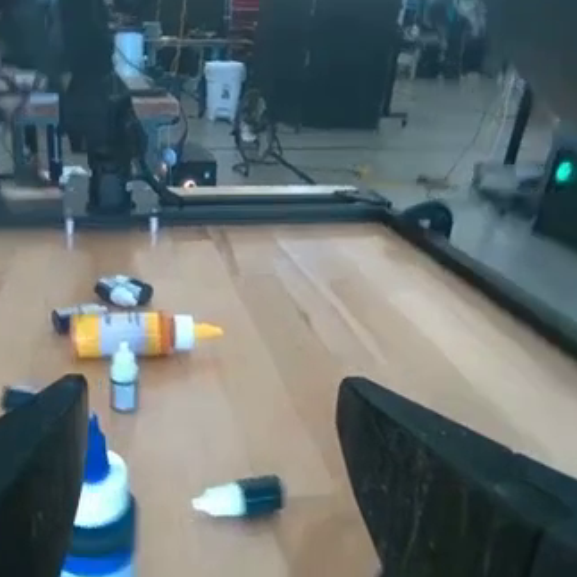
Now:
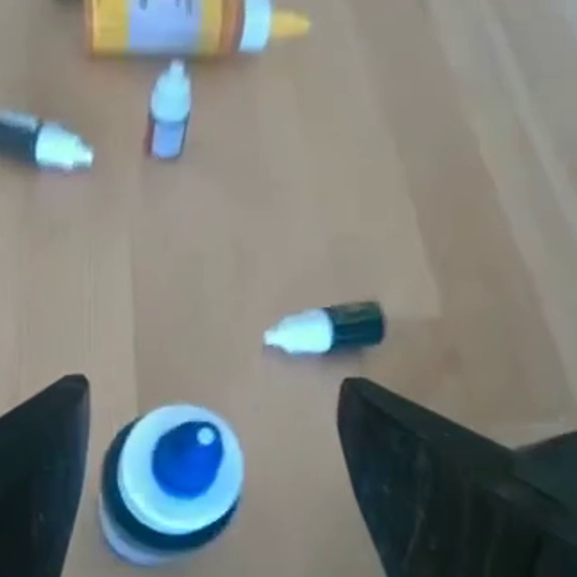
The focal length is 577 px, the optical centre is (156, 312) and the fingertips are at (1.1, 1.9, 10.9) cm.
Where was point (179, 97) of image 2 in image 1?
[127, 362]
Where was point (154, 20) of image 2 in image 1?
[115, 333]
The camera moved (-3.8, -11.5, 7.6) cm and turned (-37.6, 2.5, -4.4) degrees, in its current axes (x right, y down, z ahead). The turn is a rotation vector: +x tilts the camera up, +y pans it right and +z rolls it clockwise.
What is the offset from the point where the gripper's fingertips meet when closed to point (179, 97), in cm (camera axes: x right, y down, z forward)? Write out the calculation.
In image 1: (127, 362)
Lens distortion: small
Corrected for the turn = (127, 362) rotated by (37.6, -2.5, 4.4) degrees = (105, -62)
Parallax in y = -62 - 97 = -159 px
Pixels from centre = -62 - 312 = -374 px
Depth = (focal length * move down - pixels from centre * move ahead) / parallax = (577 * (-11.5) - (-374) * 7.6) / (-159) = (-6635.5 - (-2842.4)) / (-159) = -3793.1 / (-159) = 23.9 cm
Right of the camera = (x - centre x) * depth / focal length = (179 - 156) * 23.9 / 577 = 1.0 cm
Down from the camera = (y - centre y) * depth / focal length = (97 - 312) * 23.9 / 577 = -8.9 cm
Offset = (right, down, depth) - fingertips = (1.0, -8.9, 23.9) - (1.1, 1.9, 10.9) = (-0.1, -10.8, 13.0) cm
Between the fingers? no
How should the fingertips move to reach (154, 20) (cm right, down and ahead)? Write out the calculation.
In image 1: (115, 333)
Lens distortion: small
Corrected for the turn = (115, 333) rotated by (37.6, -2.5, 4.4) degrees = (92, -106)
Parallax in y = -106 - 20 = -126 px
Pixels from centre = -106 - 312 = -418 px
Depth = (focal length * move down - pixels from centre * move ahead) / parallax = (577 * (-11.5) - (-418) * 7.6) / (-126) = (-6635.5 - (-3176.8)) / (-126) = -3458.7 / (-126) = 27.4 cm
Right of the camera = (x - centre x) * depth / focal length = (154 - 156) * 27.4 / 577 = -0.1 cm
Down from the camera = (y - centre y) * depth / focal length = (20 - 312) * 27.4 / 577 = -13.9 cm
Offset = (right, down, depth) - fingertips = (-0.1, -13.9, 27.4) - (1.1, 1.9, 10.9) = (-1.2, -15.8, 16.5) cm
Between the fingers? no
